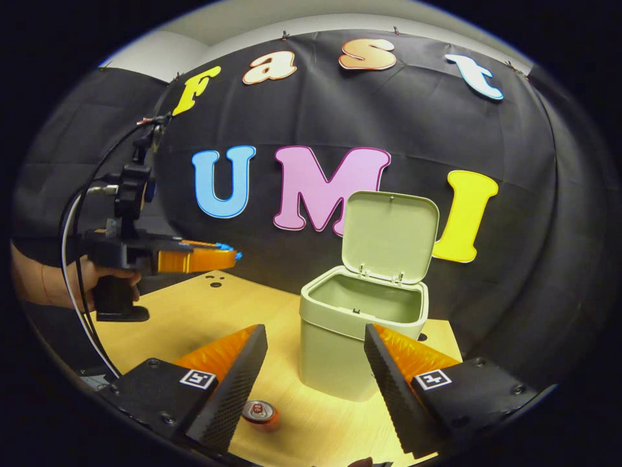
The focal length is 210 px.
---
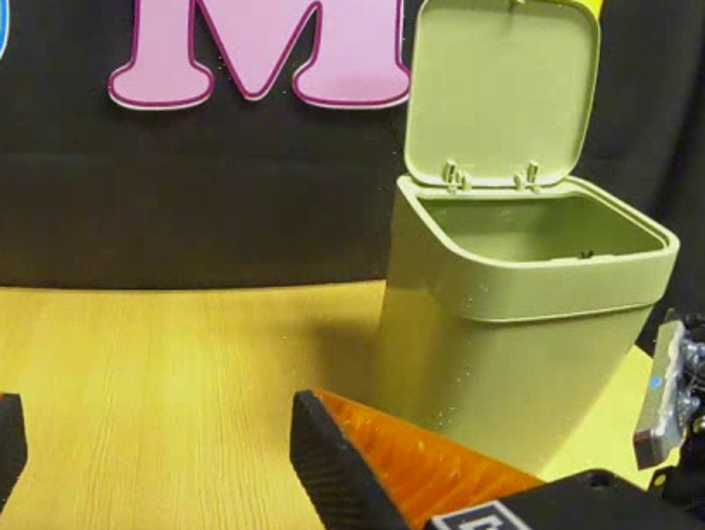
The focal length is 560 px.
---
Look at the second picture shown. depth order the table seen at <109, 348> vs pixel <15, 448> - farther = table seen at <109, 348>
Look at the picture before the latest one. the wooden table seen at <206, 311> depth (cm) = 61.2
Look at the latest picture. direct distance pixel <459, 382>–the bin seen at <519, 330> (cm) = 6.0
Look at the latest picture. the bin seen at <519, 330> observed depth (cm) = 37.6
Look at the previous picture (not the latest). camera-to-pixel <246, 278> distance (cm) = 85.9
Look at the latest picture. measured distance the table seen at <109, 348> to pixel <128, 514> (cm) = 27.5
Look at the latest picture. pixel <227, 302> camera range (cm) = 75.5
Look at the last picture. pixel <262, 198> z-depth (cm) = 67.8
